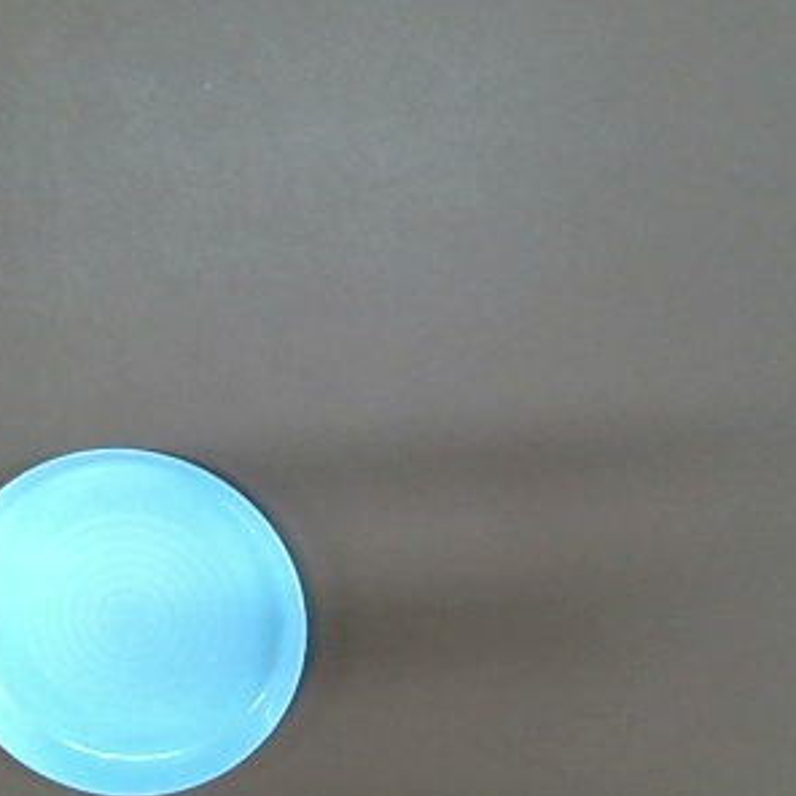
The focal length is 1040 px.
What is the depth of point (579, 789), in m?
0.553
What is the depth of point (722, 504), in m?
0.518
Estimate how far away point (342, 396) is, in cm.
51.3
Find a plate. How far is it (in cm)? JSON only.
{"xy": [122, 606], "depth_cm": 53.7}
